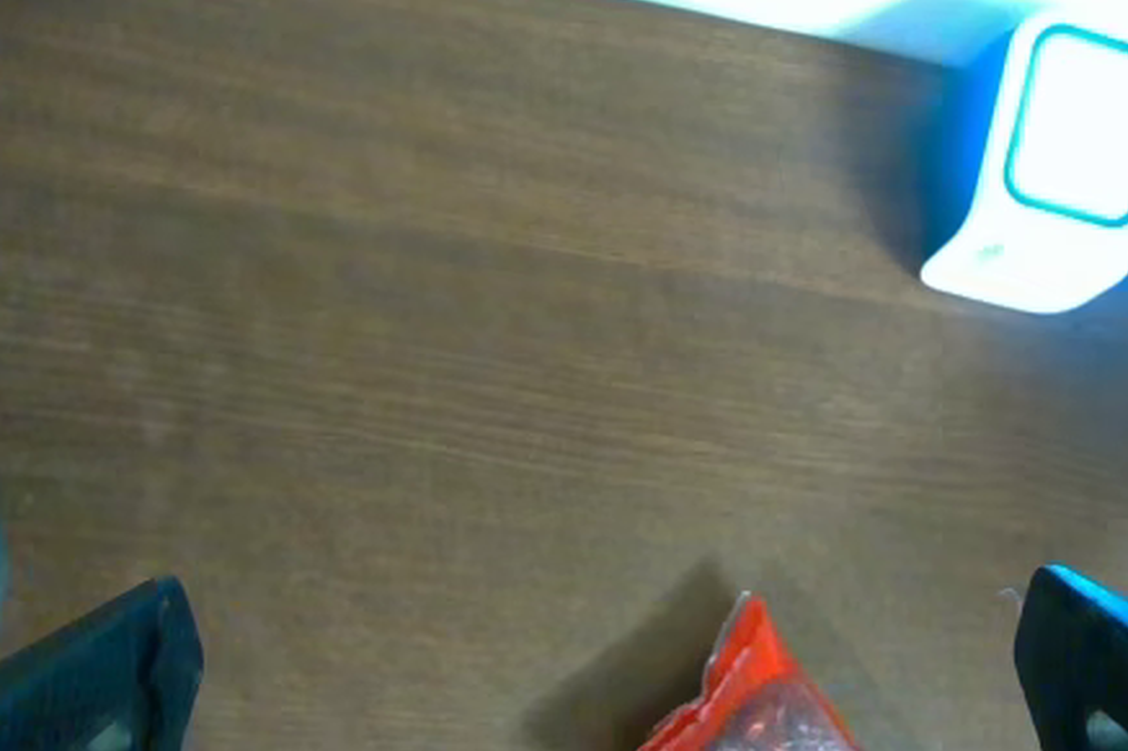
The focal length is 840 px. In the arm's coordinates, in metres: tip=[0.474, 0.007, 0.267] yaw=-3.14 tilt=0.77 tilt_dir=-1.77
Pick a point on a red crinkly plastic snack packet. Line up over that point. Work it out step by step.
Red crinkly plastic snack packet: pixel (757, 736)
Going straight down, the gripper lands at: (488, 593)
Gap right in the picture ≈ 0.106 m
Gap up in the picture ≈ -0.053 m
Picture right, in the arm's axes = (cos(yaw), sin(yaw)) = (cos(-3.14), sin(-3.14)) = (-1.000, -0.002)
Picture up, in the arm's axes = (-sin(yaw), cos(yaw)) = (0.002, -1.000)
Move = gap right × picture right + gap up × picture up = 0.106 × (-1.000, -0.002) + (-0.053) × (0.002, -1.000) = (-0.106, 0.053) m
Target = tip + move = (0.474, 0.007) + (-0.106, 0.053) = (0.368, 0.060) m
Distance to move = √((-0.106)² + 0.053²) = 0.119 m
Already lined up (within 0.02 m)? 0.119 ≥ 0.02, so no
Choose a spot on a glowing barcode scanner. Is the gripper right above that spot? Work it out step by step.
Glowing barcode scanner: pixel (1044, 246)
Going straight down, the gripper lands at: (488, 593)
Gap right in the picture ≈ 0.243 m
Gap up in the picture ≈ 0.155 m
Picture right, in the arm's axes = (cos(yaw), sin(yaw)) = (cos(-3.14), sin(-3.14)) = (-1.000, -0.002)
Picture up, in the arm's axes = (-sin(yaw), cos(yaw)) = (0.002, -1.000)
Move = gap right × picture right + gap up × picture up = 0.243 × (-1.000, -0.002) + 0.155 × (0.002, -1.000) = (-0.243, -0.155) m
Target = tip + move = (0.474, 0.007) + (-0.243, -0.155) = (0.231, -0.148) m
Distance to move = √((-0.243)² + (-0.155)²) = 0.288 m
Lined up (within 0.02 m)? 0.288 ≥ 0.02, so no
